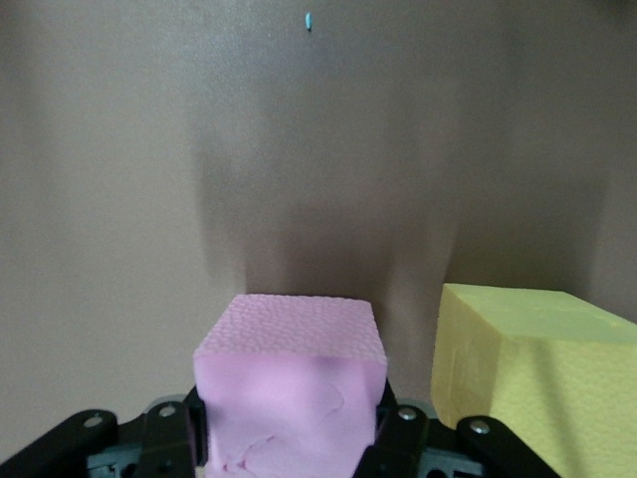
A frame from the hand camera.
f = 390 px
Input: What distance separates the pink block near column 292, row 399 from the camera? Give it in inches. Roughly is fine. Just the number.
Output: 5
Input: Which is nearest the camera out of the yellow block near column 527, row 378 and the point at column 512, row 124?
Output: yellow block near column 527, row 378
Input: how much behind the point at column 562, row 393 is the point at column 66, row 400
Give it in inches. Roughly is fine. Just the number.
Output: 3
Input: For this image, determine the depth of the point at column 16, row 75. Give it in inches. Roughly is fine. Just the number.
Output: 7
Input: Estimate the distance between the camera and the point at column 191, row 243. Give it in inches. Roughly is fine. Just the number.
Output: 7
Input: How far away from the viewer does the point at column 215, row 283 sit? Give it in inches. Roughly is fine. Just the number.
Output: 7
